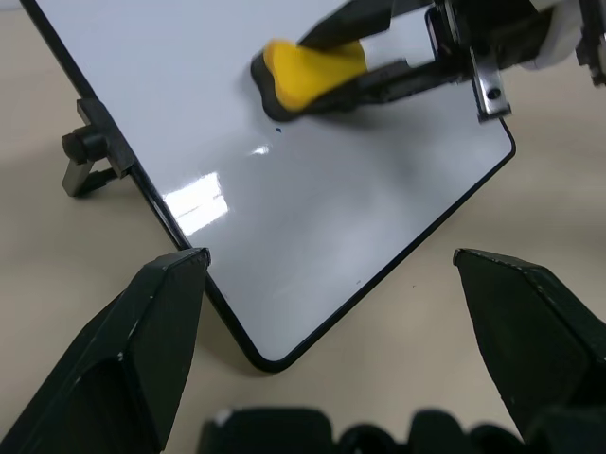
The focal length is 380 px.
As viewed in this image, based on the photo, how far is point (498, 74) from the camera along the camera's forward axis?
167 millimetres

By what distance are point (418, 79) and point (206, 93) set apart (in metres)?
0.10

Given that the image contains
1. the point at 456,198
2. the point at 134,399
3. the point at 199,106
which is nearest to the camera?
the point at 134,399

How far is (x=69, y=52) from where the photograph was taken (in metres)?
0.14

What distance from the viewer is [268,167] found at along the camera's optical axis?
7.18 inches

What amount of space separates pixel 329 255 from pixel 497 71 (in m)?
0.12

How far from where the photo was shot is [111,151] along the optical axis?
0.14 m

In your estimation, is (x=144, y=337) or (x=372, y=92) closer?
(x=144, y=337)

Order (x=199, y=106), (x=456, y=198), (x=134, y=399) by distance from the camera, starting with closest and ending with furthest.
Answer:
(x=134, y=399) → (x=199, y=106) → (x=456, y=198)

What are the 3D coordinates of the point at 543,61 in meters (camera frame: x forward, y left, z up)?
(0.178, -0.117, 0.081)

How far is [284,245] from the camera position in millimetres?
178

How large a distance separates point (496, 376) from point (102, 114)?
15.7 centimetres

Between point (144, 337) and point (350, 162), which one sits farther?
point (350, 162)

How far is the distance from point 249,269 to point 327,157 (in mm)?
76

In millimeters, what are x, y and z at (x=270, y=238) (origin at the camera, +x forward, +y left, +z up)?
(175, 15, -5)

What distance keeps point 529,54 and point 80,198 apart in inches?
9.90

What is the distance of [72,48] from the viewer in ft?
0.47

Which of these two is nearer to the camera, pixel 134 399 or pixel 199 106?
pixel 134 399

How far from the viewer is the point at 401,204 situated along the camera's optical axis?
0.728 feet

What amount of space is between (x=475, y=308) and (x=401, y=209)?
132 mm

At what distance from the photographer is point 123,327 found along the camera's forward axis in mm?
62

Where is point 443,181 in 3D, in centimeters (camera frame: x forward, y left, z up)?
(24.5, -9.2, 3.1)

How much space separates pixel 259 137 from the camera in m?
0.18
